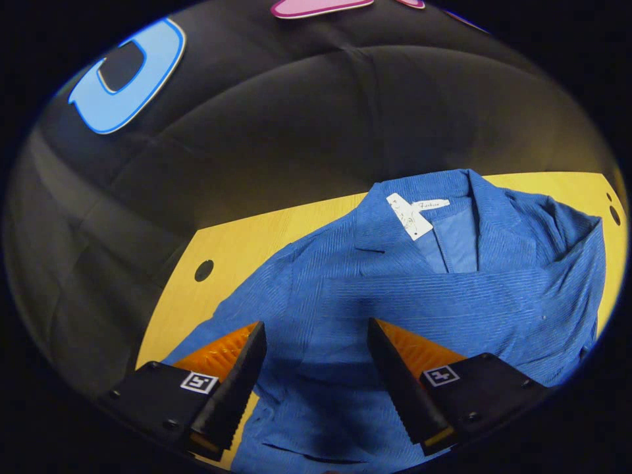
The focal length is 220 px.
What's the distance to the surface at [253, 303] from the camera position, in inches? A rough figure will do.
10 inches
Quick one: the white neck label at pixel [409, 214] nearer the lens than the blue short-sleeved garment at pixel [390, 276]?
no
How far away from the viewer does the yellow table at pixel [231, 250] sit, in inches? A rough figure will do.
15 inches
